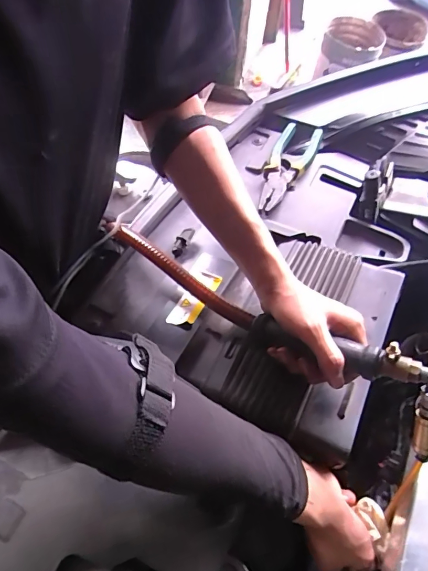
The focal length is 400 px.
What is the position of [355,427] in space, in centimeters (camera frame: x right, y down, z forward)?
(13.0, 13.1, 37.2)

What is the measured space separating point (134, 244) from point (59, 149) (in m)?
0.206

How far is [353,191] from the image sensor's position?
57.2cm

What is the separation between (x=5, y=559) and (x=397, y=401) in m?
0.466

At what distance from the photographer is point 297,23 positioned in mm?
2013

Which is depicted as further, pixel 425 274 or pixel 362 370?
pixel 425 274

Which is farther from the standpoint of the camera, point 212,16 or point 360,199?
point 360,199

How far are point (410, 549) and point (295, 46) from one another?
243.7cm

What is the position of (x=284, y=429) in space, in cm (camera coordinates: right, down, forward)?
(6.4, 13.1, 36.8)

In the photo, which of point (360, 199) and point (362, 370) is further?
point (360, 199)

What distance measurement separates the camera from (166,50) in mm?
336

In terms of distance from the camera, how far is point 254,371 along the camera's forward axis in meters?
0.398

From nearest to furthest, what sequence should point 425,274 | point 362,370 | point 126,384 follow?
point 126,384 < point 362,370 < point 425,274

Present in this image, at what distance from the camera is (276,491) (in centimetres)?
31.1

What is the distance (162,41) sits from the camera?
0.326 m

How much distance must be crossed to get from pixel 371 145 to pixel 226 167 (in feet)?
1.069

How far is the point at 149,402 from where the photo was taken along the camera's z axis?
0.248 m

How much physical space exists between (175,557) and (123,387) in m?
0.183

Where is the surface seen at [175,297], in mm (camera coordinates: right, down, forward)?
(-45, 14, 472)

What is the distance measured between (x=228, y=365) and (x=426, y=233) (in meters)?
0.311

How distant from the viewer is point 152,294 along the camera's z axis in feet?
1.570

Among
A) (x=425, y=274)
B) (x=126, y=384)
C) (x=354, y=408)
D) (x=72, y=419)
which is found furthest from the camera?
(x=425, y=274)

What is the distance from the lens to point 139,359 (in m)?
0.271
